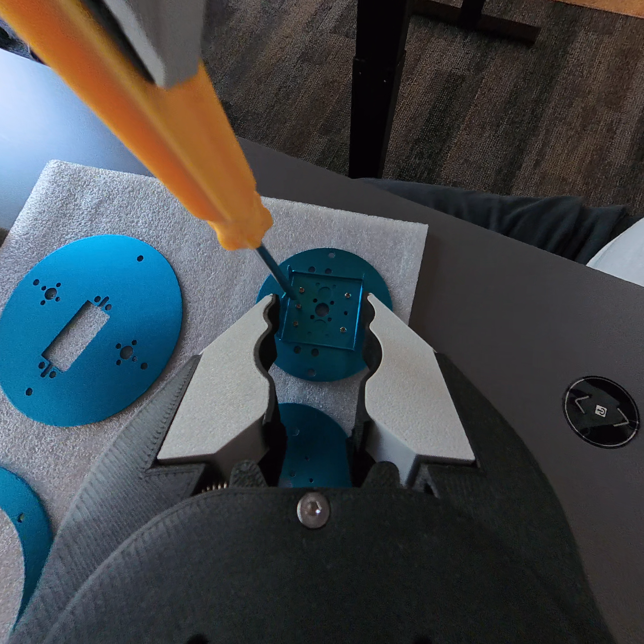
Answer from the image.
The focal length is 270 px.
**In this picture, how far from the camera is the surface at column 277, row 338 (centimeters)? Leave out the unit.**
15.5

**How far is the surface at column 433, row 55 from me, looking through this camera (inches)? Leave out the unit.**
43.8

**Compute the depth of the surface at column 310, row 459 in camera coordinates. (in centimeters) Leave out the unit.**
13.8

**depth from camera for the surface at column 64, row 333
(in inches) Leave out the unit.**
6.6

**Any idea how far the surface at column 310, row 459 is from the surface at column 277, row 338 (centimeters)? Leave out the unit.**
6.6

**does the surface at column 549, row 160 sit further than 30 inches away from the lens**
yes

